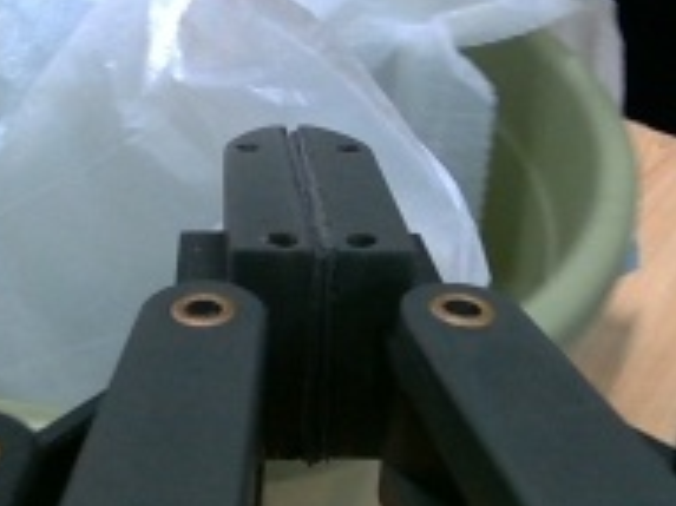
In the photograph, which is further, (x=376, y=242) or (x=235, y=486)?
(x=376, y=242)

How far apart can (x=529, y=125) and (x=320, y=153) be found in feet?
0.376

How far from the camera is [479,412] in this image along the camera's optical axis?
2.55 inches

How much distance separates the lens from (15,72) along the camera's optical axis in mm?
234

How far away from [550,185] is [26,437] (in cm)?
16.7

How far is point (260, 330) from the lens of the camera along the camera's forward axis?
73 millimetres

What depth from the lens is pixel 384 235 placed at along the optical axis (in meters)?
0.092

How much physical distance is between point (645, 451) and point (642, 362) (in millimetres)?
365

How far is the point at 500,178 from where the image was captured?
22.4cm

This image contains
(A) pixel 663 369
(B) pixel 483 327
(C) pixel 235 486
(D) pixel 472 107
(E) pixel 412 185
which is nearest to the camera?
(C) pixel 235 486

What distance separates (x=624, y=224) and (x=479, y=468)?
0.363 ft

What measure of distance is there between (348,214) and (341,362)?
0.018 metres

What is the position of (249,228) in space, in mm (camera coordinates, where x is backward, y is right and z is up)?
(-92, -11, 3)

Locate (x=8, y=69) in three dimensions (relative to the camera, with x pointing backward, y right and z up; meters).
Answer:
(-0.235, -0.107, 0.060)

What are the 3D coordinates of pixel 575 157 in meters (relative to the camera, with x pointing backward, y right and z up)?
(-0.193, 0.057, 0.023)

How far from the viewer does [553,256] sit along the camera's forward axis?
0.190m

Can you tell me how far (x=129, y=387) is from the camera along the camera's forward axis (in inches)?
2.51

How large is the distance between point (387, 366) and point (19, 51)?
197mm

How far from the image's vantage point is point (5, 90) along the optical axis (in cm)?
23.4

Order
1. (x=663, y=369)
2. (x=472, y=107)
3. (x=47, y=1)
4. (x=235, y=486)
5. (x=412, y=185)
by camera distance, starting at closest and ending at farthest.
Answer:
1. (x=235, y=486)
2. (x=412, y=185)
3. (x=472, y=107)
4. (x=47, y=1)
5. (x=663, y=369)

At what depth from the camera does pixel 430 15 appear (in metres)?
0.205

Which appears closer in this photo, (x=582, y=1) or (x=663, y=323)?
(x=582, y=1)

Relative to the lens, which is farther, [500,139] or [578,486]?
[500,139]
